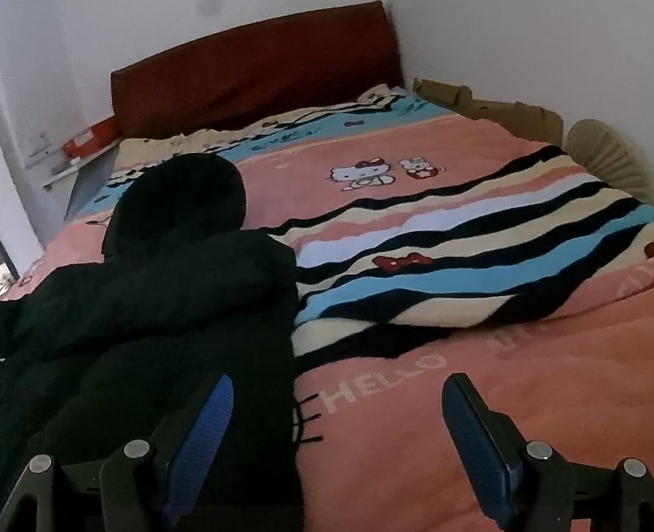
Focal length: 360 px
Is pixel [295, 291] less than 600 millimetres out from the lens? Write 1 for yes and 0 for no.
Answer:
1
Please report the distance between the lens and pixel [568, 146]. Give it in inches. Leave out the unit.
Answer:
24.9
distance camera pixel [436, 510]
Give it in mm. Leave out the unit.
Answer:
178
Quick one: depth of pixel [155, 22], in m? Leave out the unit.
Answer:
1.386
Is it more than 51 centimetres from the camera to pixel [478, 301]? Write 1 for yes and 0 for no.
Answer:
0
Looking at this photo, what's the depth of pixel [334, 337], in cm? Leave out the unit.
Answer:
33.4
